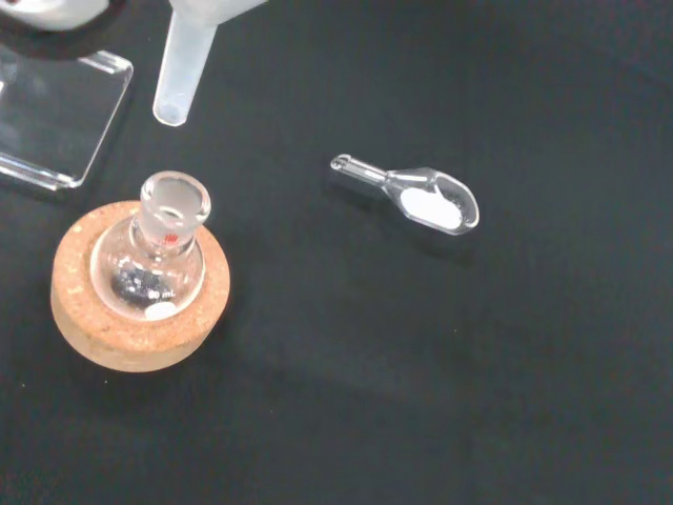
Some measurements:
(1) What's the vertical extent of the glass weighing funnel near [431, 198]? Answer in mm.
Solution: 24
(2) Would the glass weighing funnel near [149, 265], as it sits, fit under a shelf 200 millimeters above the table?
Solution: yep
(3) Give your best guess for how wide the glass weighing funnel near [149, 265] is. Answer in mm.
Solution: 45
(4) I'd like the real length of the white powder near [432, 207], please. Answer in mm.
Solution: 46
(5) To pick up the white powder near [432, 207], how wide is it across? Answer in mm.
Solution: 21
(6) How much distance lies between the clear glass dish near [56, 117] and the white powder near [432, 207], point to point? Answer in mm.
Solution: 232
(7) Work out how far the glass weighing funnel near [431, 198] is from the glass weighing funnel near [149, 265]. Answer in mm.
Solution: 209
